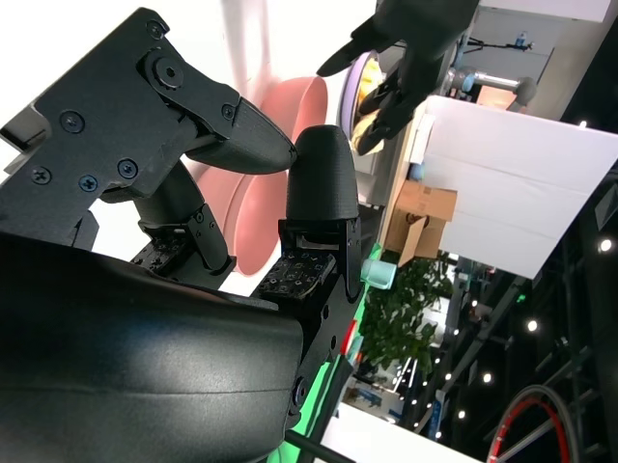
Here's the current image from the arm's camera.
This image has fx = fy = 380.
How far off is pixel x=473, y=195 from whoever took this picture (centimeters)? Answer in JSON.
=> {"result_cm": 212}
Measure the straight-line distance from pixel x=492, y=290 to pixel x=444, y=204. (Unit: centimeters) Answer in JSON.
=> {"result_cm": 368}
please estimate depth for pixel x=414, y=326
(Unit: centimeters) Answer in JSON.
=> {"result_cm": 383}
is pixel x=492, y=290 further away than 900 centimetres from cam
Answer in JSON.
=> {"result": false}
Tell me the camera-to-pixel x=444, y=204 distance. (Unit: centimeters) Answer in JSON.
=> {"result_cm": 201}
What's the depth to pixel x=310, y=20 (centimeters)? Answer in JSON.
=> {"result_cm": 51}
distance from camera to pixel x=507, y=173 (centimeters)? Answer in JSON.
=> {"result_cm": 197}
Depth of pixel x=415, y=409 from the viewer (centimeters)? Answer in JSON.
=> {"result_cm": 507}
